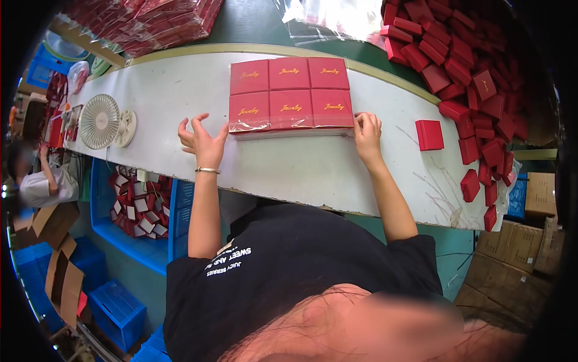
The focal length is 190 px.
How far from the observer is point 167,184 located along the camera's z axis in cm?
94.6

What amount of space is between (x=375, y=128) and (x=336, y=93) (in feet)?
0.39

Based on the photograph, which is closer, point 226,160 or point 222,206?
point 226,160

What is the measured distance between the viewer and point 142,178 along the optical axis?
19.23 inches

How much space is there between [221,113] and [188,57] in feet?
0.88

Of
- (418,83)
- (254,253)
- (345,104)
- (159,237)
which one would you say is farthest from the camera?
(159,237)

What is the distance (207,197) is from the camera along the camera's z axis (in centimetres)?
35.9

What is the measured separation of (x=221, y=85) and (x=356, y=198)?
18.77 inches

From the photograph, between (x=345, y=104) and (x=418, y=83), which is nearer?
(x=345, y=104)

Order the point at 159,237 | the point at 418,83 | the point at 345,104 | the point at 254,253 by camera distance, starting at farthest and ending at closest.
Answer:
the point at 159,237 > the point at 418,83 > the point at 345,104 > the point at 254,253

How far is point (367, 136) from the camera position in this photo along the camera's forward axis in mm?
372

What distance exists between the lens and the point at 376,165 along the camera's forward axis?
1.224 feet

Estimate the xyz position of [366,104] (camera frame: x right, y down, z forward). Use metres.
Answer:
(0.218, -0.219, 0.444)

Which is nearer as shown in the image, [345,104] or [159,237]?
[345,104]

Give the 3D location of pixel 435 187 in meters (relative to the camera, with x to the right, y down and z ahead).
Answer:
(0.474, 0.011, 0.457)

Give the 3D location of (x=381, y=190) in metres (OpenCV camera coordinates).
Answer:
(0.210, 0.014, 0.377)

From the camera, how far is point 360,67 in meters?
0.44

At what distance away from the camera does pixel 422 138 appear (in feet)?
1.40

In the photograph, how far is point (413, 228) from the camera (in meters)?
0.36

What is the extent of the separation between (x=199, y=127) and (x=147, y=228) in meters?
0.93

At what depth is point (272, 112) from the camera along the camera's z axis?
1.228ft

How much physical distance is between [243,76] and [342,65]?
0.777 feet

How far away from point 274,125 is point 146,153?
1.405 feet
